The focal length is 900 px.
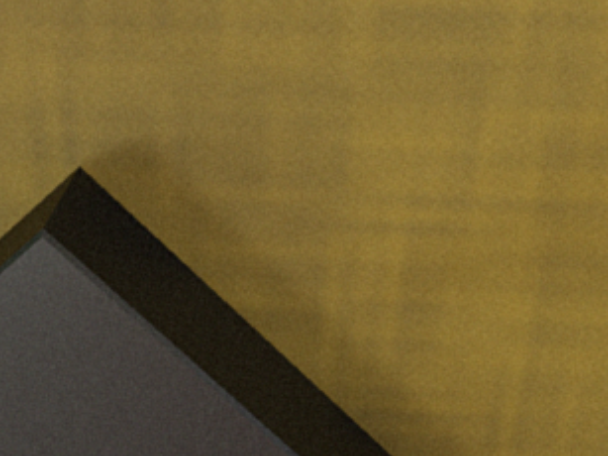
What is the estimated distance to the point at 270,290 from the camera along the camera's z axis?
0.171 m

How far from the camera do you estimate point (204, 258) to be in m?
0.168

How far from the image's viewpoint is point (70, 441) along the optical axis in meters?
0.156

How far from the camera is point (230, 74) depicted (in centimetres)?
15.1

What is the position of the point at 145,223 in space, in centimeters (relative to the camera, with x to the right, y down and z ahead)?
(-2.9, -0.1, 16.5)

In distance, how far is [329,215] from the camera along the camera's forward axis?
0.163 m

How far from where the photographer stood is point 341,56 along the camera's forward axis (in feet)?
0.491

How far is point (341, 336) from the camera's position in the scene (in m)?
0.175

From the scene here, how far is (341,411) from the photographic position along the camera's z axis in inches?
7.16

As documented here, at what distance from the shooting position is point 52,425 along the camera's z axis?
154 mm
